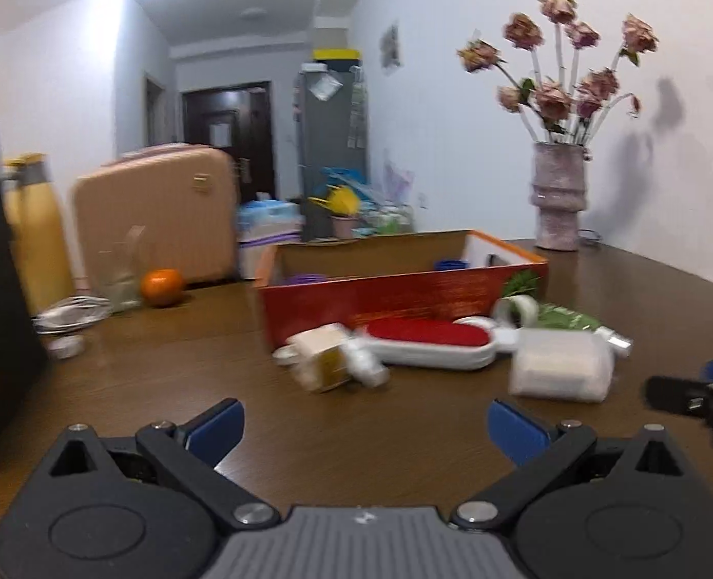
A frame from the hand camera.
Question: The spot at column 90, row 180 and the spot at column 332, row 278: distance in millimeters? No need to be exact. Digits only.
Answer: 459

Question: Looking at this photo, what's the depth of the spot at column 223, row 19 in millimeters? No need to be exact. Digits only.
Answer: 3168

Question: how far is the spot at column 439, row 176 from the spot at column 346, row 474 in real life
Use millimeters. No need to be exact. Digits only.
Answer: 1854

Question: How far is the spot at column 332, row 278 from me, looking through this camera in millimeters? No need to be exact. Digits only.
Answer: 602

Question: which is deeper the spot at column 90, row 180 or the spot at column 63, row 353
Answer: spot at column 90, row 180

